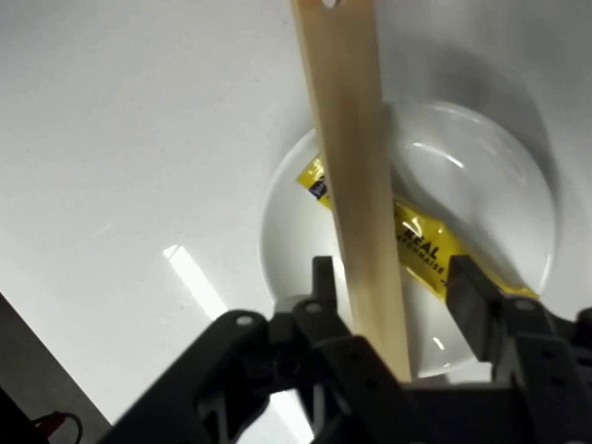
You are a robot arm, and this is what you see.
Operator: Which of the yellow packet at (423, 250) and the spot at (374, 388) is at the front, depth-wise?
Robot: The spot at (374, 388), I think.
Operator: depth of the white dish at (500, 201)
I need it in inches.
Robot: The camera is 7.0 in from the white dish at (500, 201).
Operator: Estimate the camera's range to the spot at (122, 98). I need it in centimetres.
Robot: About 19.6 cm.
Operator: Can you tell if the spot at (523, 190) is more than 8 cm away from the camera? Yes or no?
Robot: yes
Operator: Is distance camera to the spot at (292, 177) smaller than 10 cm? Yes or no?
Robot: no
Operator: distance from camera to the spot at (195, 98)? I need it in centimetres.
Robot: 19.2 cm from the camera.
